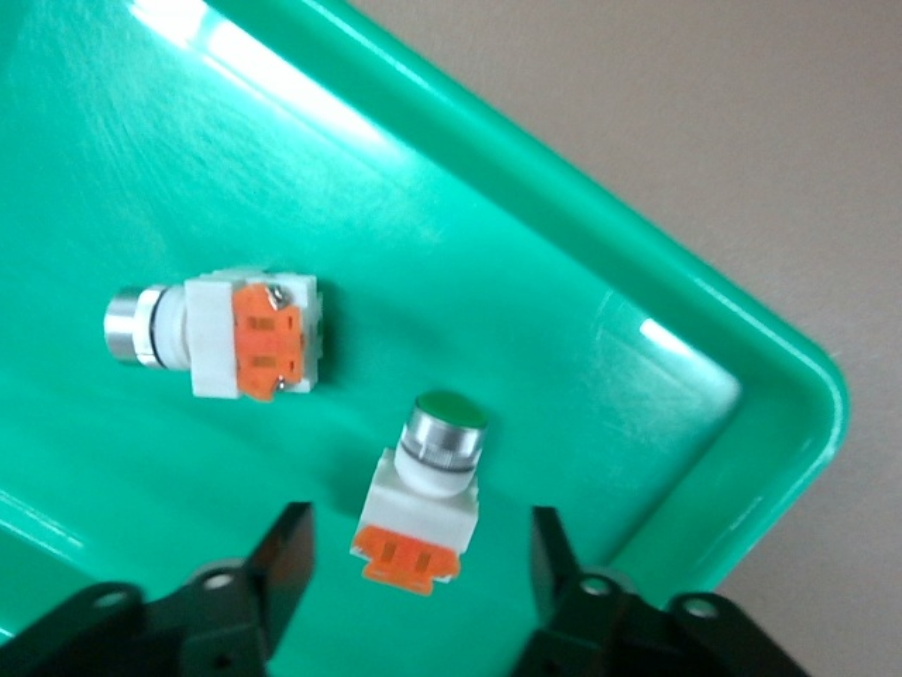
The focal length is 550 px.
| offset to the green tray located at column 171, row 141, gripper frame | 8.3 centimetres to the left, 12.7 centimetres up, 2.6 centimetres forward |
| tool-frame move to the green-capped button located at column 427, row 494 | 0.1 centimetres to the right, 1.2 centimetres up, 1.6 centimetres forward |
